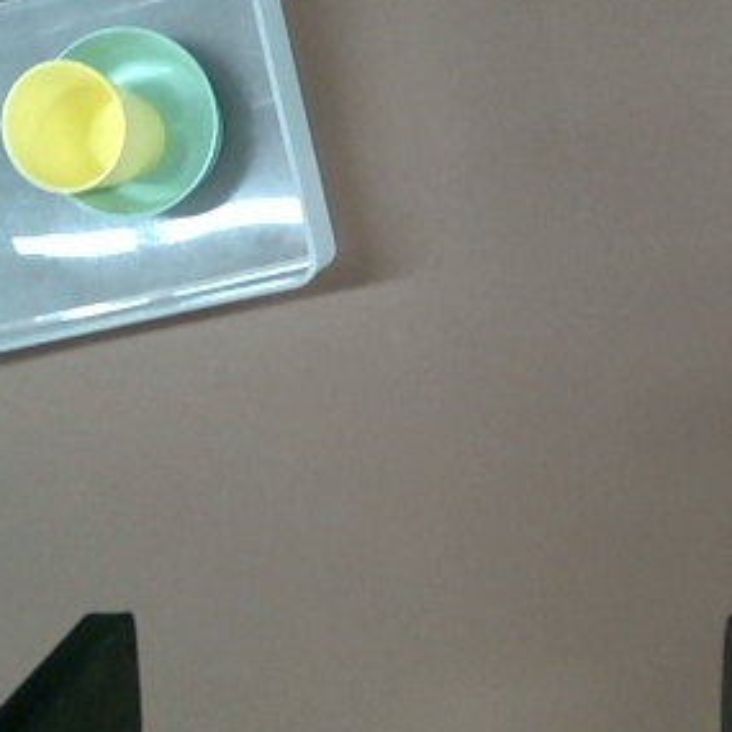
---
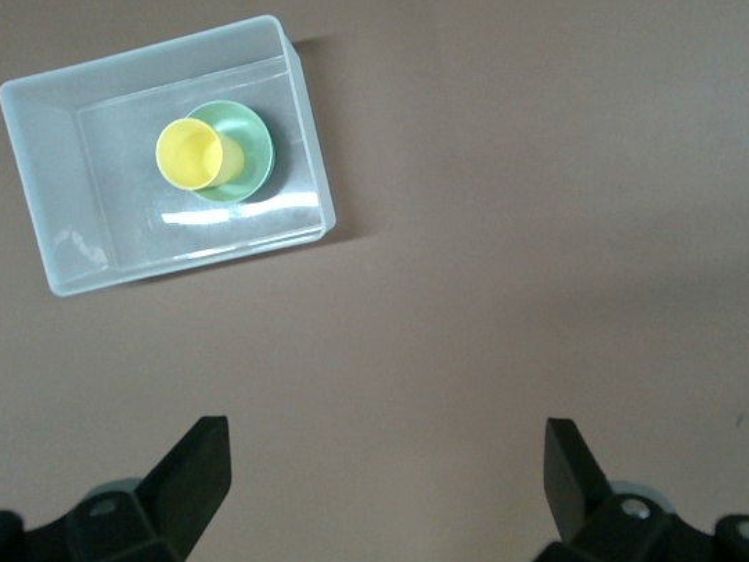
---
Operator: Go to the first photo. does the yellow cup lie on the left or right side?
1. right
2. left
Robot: 2
